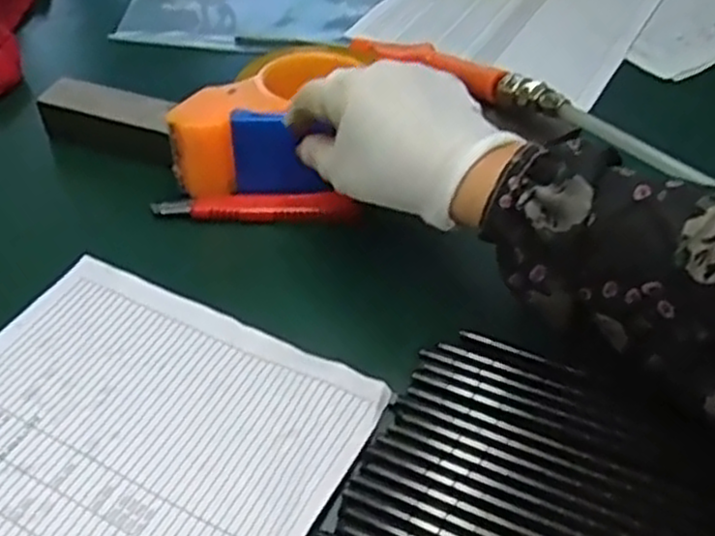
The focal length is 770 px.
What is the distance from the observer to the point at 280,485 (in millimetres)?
350

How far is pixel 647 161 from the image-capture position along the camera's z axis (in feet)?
1.43

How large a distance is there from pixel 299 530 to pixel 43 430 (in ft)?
0.46

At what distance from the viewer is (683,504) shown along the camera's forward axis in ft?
1.13

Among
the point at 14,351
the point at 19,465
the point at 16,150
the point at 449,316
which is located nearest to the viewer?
the point at 19,465

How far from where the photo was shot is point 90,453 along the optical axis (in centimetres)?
36.5

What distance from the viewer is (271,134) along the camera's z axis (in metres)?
0.45

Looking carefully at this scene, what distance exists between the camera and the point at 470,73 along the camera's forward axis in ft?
1.72

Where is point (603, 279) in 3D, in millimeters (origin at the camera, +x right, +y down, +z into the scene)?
(104, 5, 329)

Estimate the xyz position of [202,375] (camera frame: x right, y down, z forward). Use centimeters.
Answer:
(-8.1, 5.6, 39.9)

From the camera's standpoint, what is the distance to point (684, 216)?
12.17 inches

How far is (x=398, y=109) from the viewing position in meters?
0.38

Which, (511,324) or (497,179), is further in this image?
(511,324)

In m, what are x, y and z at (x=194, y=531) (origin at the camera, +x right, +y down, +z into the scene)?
(-0.072, 0.117, 0.339)

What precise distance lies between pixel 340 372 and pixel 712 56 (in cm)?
43.6

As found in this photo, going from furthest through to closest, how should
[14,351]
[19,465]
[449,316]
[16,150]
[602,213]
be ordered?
[16,150], [449,316], [14,351], [19,465], [602,213]

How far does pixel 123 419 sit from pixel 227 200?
0.516 ft

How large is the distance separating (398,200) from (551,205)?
0.08 meters

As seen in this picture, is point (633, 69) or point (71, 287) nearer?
point (71, 287)

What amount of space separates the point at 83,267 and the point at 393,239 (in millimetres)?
185

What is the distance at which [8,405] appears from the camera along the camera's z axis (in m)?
0.38

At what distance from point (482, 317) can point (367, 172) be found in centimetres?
11.4

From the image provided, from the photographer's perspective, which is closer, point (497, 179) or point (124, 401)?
point (497, 179)
